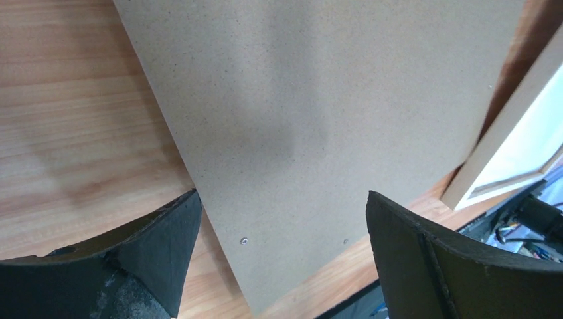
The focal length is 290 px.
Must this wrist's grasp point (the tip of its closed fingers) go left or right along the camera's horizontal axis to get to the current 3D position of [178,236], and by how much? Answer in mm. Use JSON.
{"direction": "left", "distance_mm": 41}

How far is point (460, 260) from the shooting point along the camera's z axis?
0.070 m

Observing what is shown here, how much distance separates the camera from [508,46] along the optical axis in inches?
10.58

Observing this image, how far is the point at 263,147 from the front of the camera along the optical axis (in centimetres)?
17.3

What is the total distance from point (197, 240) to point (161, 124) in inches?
3.27

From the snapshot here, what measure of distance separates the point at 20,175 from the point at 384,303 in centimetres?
47.3

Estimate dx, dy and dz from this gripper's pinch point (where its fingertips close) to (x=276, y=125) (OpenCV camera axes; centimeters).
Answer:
(-0.5, -3.9, 2.1)

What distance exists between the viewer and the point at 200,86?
0.135 metres

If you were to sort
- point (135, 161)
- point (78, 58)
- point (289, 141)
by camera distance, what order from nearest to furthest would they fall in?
point (78, 58) < point (135, 161) < point (289, 141)

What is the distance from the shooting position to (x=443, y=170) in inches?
12.86

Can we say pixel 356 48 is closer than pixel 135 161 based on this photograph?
No

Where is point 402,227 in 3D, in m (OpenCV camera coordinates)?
(0.042, 0.023, 0.103)

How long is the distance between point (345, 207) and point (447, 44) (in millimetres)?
153

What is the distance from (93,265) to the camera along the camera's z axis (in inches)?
2.47

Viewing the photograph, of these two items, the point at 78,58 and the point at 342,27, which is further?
the point at 342,27

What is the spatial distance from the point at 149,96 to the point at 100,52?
0.024 m

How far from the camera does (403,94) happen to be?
220mm

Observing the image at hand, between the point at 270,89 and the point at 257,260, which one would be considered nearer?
the point at 270,89

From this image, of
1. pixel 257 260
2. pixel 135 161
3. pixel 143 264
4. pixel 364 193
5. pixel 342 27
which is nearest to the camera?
pixel 143 264

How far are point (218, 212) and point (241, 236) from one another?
0.104ft

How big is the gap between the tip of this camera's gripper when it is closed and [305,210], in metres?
0.079

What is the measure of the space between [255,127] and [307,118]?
0.036 meters

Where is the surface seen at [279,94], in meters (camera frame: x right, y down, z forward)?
(-0.004, -0.038, 0.161)

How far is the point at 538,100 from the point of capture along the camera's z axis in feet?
0.999

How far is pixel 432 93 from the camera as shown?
24.0 centimetres

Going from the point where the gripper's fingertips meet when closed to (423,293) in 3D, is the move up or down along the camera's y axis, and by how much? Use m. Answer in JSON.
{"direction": "down", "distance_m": 0.023}

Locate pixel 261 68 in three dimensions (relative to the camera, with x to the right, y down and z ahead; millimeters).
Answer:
(-13, -48, 147)
